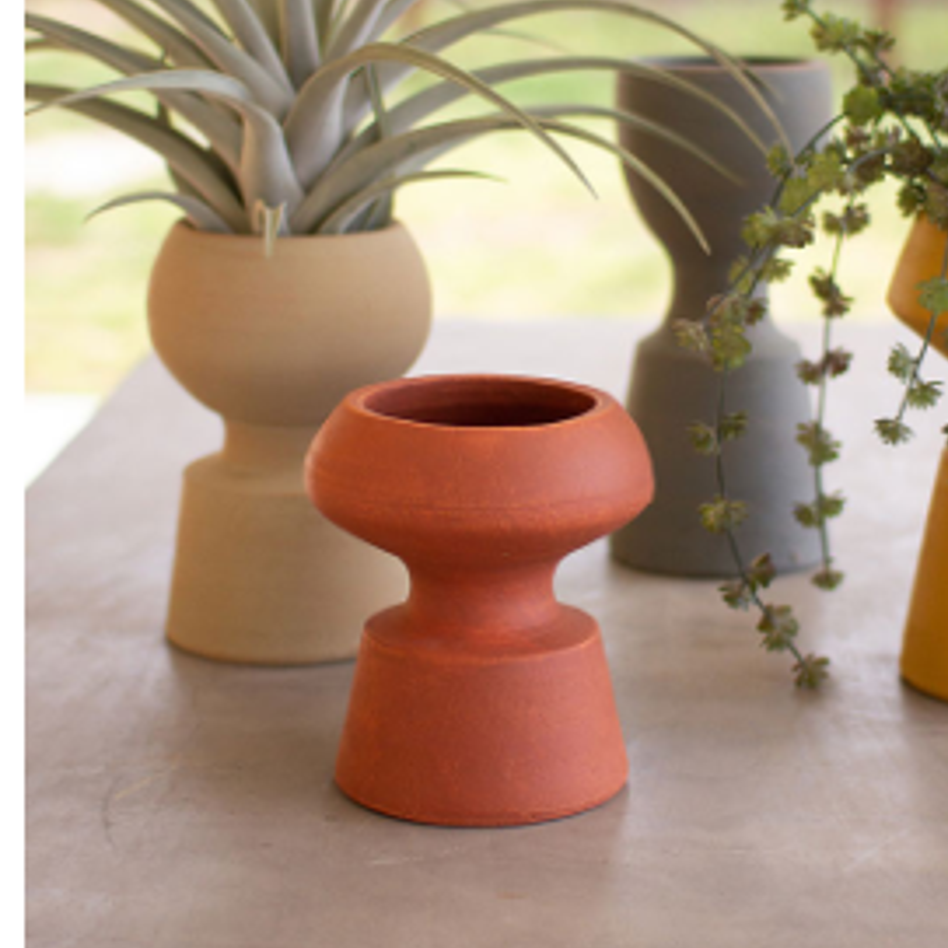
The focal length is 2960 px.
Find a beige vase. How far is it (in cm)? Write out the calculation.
Location: (271, 428)
Edge pixels: (260, 662), (292, 239)
Size in pixels = √((292 - 260)² + (662 - 239)²) = 424 px
True size ≈ 18.1 cm
Distance from the camera = focal length × true size / size in pixels = 2960 × 18.1 / 424 = 126.4 cm
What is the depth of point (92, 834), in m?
1.104
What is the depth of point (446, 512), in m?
1.092
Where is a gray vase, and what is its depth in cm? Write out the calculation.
Location: (694, 288)
Edge pixels: (711, 578), (715, 64)
Size in pixels = √((715 - 711)² + (578 - 64)²) = 514 px
True size ≈ 24.1 cm
Distance from the camera = focal length × true size / size in pixels = 2960 × 24.1 / 514 = 138.8 cm
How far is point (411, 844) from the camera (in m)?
1.101
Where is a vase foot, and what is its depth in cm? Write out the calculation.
Location: (480, 725)
Edge pixels: (344, 729), (617, 725)
Size in pixels = √((617 - 344)² + (729 - 725)²) = 273 px
True size ≈ 10.3 cm
Distance from the camera = focal length × true size / size in pixels = 2960 × 10.3 / 273 = 111.7 cm
